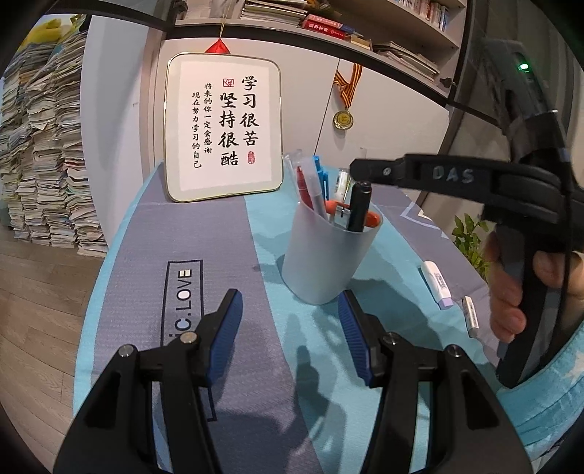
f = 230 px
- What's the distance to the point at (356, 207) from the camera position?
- 14.3 cm.
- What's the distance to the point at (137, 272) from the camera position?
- 18.9 cm.
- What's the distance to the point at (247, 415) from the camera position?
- 11.9 cm.
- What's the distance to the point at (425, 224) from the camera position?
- 41.7 cm.
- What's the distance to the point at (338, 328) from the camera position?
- 19.8 cm.
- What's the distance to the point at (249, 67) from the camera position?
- 28.6 cm.
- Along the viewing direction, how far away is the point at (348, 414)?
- 13.1 cm.
